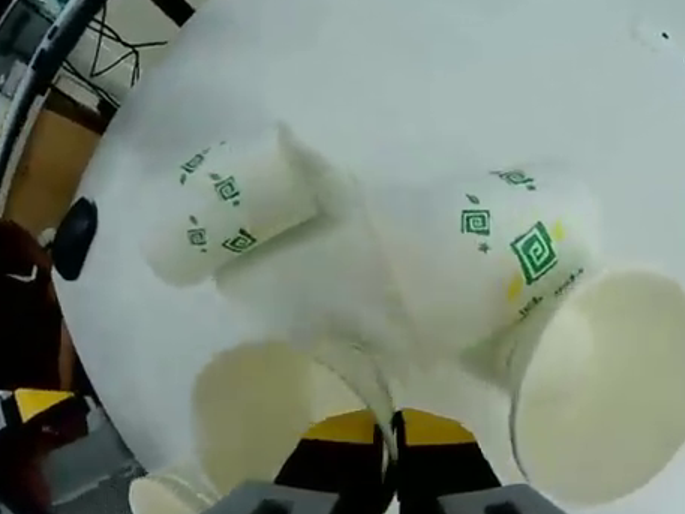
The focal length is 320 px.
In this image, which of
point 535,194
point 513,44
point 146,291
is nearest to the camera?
point 535,194

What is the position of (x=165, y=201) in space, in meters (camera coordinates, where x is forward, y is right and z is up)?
(0.135, -0.087, 0.026)

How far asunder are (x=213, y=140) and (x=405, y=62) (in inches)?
5.99

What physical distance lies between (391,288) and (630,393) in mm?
122

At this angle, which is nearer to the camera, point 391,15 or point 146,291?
point 391,15

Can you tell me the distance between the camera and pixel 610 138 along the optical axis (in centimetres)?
13.1

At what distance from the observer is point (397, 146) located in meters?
0.172

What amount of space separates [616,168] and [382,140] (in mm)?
146

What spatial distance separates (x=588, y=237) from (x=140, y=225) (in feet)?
1.003

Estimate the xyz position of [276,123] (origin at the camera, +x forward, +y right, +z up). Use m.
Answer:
(0.202, -0.048, 0.091)

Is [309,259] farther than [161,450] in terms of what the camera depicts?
No

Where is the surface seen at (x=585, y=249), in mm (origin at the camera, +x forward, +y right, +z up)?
(89, 87, 3)

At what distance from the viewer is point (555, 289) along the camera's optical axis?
0.090m

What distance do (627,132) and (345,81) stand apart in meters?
0.193

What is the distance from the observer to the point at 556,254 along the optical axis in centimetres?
9.0

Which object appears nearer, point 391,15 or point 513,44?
point 513,44

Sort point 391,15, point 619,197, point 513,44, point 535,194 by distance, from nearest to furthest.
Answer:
point 535,194 → point 619,197 → point 513,44 → point 391,15

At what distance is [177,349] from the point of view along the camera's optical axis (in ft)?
0.663

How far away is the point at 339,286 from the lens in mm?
170

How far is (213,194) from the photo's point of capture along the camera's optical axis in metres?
0.133

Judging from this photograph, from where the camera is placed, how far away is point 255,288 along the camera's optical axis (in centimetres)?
18.6

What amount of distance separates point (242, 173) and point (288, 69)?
13.0 centimetres

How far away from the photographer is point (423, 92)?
17.2 cm
